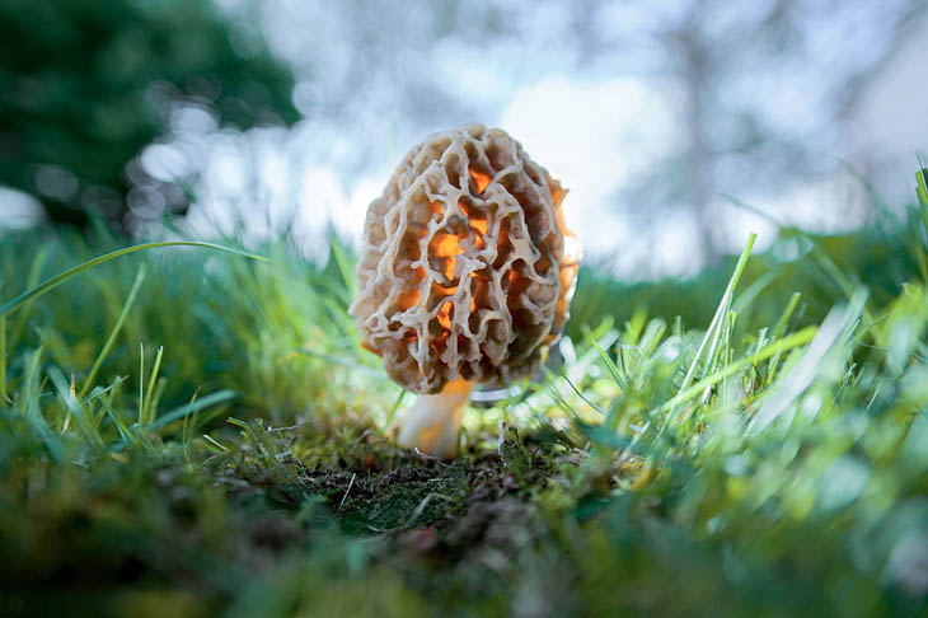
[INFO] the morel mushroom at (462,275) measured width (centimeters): 6.1
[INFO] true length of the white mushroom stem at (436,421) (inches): 1.0
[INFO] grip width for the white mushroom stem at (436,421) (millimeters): 16
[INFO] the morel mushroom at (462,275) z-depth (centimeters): 15.4
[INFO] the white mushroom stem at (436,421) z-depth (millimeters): 167
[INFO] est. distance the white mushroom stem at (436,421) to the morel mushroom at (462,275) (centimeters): 4.6
